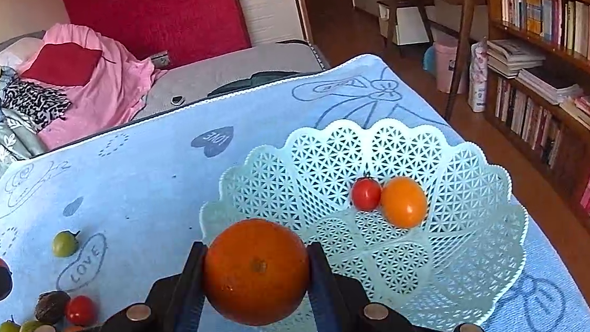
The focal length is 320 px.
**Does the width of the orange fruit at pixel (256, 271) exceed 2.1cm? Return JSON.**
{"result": true}

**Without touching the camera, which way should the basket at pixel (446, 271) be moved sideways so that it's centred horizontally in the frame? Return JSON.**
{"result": "left"}

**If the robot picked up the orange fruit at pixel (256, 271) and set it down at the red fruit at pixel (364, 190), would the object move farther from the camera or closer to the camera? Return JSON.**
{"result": "farther"}

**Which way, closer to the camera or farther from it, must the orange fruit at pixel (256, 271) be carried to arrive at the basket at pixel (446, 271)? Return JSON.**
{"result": "farther"}

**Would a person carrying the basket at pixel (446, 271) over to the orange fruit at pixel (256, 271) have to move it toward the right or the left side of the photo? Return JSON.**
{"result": "left"}

